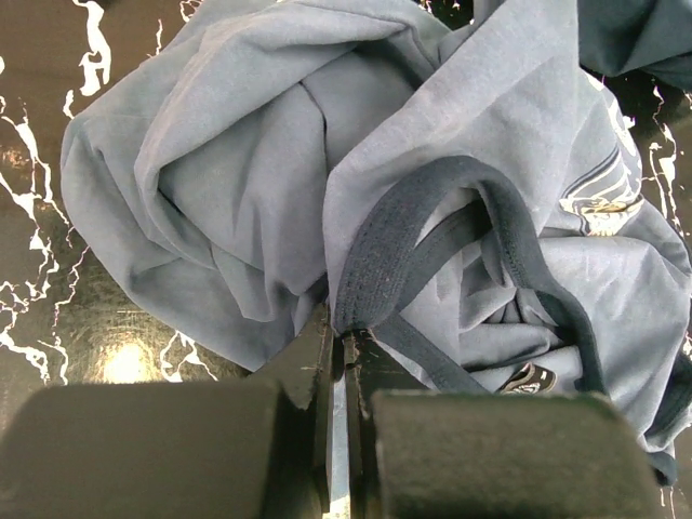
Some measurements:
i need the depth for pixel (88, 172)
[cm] 17.4
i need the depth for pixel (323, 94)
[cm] 14.8
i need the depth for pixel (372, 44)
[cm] 15.1
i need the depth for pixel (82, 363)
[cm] 18.8
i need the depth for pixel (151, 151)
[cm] 14.7
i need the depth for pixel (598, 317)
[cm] 23.3
